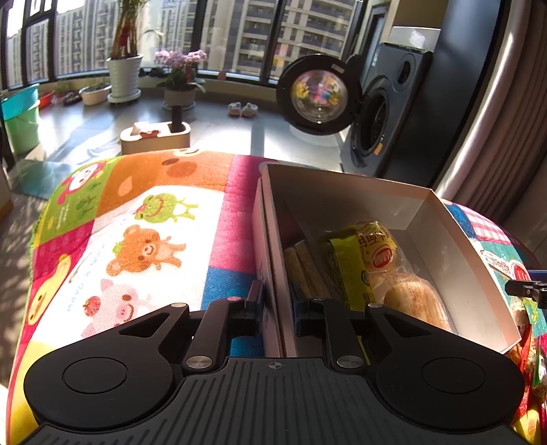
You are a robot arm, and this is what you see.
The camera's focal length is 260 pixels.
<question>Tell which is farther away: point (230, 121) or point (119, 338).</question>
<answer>point (230, 121)</answer>
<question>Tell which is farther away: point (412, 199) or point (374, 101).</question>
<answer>point (374, 101)</answer>
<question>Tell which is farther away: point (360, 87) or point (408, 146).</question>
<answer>point (360, 87)</answer>
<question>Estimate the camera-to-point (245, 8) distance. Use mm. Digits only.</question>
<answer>1552</answer>
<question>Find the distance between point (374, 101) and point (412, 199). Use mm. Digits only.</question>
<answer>1148</answer>
